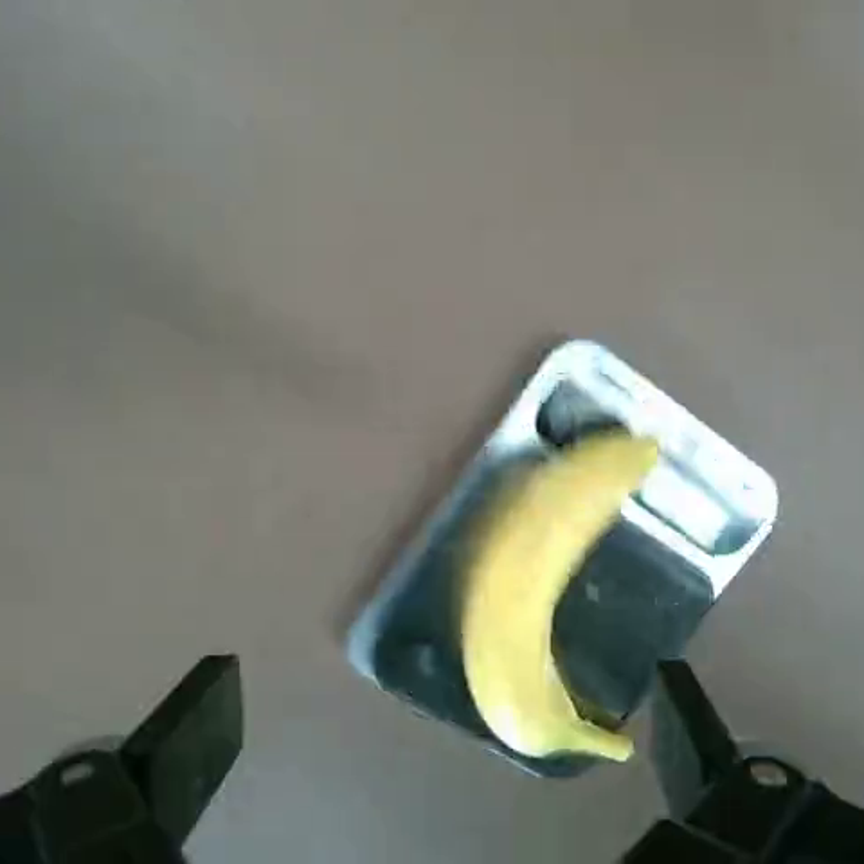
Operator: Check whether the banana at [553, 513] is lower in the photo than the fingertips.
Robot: no
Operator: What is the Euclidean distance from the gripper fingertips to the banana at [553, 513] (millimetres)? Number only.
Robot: 177
